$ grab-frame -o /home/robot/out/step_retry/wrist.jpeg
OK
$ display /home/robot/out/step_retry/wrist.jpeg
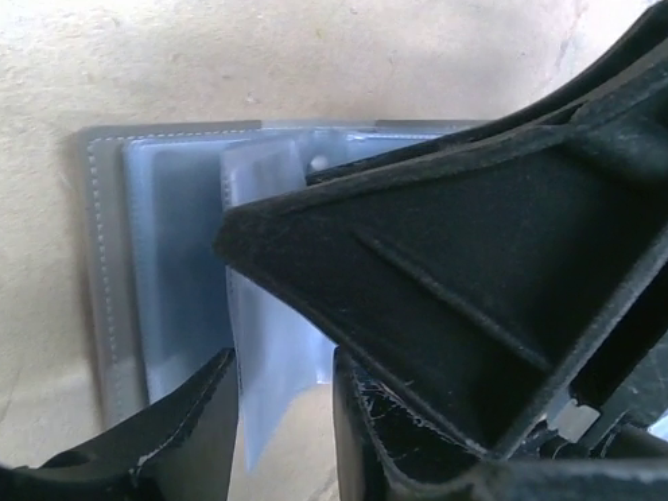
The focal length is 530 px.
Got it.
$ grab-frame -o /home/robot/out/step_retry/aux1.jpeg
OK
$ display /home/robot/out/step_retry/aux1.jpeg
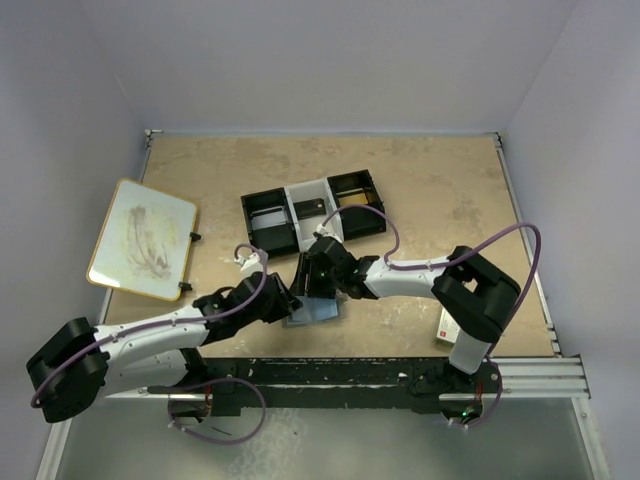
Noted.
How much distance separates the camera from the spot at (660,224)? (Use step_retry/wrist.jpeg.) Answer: 86 mm.
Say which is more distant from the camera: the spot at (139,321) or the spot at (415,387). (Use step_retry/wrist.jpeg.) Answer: The spot at (139,321).
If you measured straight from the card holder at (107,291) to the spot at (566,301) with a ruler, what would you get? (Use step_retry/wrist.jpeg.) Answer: 119 mm.
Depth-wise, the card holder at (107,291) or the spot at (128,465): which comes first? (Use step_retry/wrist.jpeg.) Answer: The spot at (128,465).
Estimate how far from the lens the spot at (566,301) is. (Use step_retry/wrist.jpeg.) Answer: 96 mm.
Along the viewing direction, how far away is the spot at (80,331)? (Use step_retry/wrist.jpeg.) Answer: 145 mm.
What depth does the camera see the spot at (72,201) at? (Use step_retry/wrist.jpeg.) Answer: 136 mm.
